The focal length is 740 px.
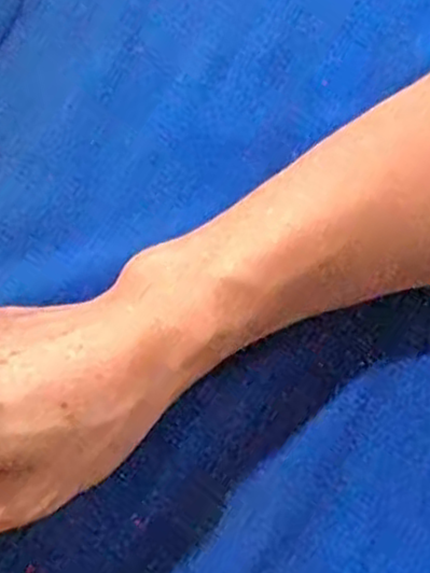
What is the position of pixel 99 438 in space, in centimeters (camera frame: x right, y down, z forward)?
(-4.2, 5.5, 27.4)

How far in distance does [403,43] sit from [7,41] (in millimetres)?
199

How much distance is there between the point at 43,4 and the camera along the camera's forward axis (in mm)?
368

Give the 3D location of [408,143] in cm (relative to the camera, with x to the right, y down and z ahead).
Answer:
(7.7, -5.7, 29.5)

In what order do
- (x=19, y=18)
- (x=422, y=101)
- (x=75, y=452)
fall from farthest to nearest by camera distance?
(x=19, y=18), (x=422, y=101), (x=75, y=452)

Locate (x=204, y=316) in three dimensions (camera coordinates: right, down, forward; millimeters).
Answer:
(-4, 11, 284)

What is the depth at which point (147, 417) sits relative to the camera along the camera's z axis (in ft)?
0.93

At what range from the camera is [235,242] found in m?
0.29

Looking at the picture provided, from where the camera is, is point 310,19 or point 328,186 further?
point 310,19

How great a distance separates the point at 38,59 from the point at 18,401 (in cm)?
18.9

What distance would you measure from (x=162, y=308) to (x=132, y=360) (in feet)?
0.08

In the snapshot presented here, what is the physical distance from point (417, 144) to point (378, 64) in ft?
0.29

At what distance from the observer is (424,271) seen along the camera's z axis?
12.36 inches

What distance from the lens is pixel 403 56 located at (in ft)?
1.19

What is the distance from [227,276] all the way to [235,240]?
0.02 meters

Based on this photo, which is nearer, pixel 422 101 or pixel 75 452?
pixel 75 452

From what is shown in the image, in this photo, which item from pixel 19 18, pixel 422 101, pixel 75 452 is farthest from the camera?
pixel 19 18

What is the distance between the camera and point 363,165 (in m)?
0.29

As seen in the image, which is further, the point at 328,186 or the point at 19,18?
the point at 19,18

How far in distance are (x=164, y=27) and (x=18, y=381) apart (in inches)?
8.08

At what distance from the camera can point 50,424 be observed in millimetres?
264

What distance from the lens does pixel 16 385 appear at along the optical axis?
0.26 metres

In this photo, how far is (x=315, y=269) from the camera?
0.29 meters
